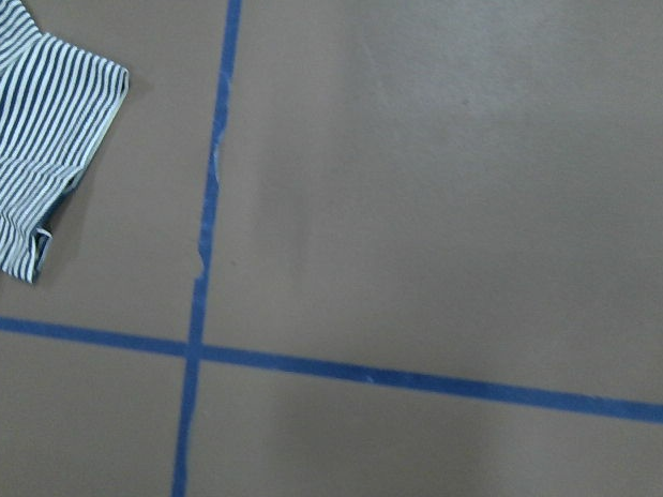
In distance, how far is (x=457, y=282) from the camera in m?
0.283

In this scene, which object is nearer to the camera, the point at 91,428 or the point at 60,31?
the point at 91,428

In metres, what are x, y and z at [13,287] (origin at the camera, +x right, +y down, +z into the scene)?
(-0.217, 0.027, 0.336)

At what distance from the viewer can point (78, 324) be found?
32.4 cm

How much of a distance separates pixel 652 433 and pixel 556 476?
0.054 meters

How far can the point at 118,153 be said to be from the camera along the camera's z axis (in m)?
0.331

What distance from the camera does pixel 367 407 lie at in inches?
11.22

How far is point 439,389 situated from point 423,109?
163 millimetres

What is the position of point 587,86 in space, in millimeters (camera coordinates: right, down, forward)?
(145, -92, 280)

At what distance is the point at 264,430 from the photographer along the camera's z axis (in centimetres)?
29.4

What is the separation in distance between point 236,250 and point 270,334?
57 mm

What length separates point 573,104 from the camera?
28.0 cm

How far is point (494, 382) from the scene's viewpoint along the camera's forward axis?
0.274 metres

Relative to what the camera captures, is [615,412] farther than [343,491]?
No

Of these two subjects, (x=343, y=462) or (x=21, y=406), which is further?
(x=21, y=406)

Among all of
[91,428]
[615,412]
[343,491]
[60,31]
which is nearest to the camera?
[615,412]

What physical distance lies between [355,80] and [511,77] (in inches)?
3.61

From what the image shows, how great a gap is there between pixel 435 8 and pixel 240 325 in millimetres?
226

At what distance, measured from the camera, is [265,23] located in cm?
32.0

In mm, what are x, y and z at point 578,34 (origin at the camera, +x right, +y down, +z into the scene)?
(142, -123, 284)

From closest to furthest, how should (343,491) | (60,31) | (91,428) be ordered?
(343,491), (91,428), (60,31)

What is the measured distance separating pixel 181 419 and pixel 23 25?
0.296m

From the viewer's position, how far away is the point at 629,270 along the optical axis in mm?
268
